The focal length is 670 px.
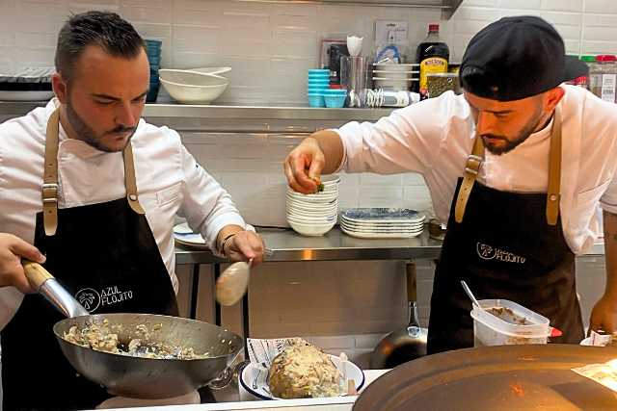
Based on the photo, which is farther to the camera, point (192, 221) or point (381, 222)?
point (381, 222)

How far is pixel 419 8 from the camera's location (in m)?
3.19

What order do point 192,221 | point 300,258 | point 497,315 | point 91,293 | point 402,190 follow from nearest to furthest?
point 497,315 < point 91,293 < point 192,221 < point 300,258 < point 402,190

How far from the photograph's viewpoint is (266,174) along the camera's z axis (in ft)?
10.6

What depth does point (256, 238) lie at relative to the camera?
2008mm

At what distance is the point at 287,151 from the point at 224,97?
15.6 inches

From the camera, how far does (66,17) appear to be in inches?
115

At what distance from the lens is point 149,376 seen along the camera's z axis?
45.0 inches

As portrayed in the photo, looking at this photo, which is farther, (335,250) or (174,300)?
(335,250)

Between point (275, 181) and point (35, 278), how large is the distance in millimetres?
1859

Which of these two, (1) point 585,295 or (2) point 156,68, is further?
(1) point 585,295

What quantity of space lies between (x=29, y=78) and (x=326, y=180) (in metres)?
1.32

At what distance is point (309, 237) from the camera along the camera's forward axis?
120 inches

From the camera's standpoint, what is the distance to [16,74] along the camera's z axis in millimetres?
2934

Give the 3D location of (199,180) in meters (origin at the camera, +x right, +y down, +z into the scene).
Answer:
(-0.37, -0.08, 2.24)

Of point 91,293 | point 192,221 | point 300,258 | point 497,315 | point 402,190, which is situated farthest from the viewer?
point 402,190

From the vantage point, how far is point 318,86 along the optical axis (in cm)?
299

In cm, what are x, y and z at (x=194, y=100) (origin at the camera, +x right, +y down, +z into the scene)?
(-49, -45, 285)

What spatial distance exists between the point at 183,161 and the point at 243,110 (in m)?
0.68

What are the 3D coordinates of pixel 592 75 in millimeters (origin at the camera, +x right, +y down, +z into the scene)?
(1364, -625, 3207)

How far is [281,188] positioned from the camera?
3246 mm

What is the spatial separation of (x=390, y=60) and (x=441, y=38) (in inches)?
11.8

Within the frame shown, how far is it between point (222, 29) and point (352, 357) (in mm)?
1750
